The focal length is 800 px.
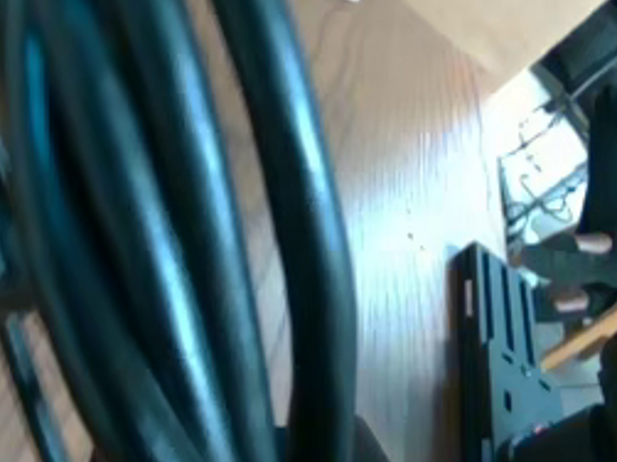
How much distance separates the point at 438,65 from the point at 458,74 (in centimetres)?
3.2

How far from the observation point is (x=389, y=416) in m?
0.455

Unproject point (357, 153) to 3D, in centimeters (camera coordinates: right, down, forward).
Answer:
(3.6, -5.9, 60.1)

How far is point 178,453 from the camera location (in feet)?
0.206

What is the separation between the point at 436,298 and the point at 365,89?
0.673 feet

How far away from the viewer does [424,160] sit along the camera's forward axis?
2.199ft

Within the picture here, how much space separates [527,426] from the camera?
485 mm

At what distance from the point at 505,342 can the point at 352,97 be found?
234 mm

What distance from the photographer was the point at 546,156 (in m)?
3.102

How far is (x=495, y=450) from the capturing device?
453mm

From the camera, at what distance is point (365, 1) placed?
78.7cm

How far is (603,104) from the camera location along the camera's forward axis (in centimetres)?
195.7

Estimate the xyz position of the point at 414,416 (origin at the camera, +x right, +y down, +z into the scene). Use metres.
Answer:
(0.060, 0.106, 0.468)

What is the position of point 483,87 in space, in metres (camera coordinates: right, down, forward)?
(0.191, -0.159, 0.876)

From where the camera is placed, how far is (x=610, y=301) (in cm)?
193.6

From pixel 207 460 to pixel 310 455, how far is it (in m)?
0.012
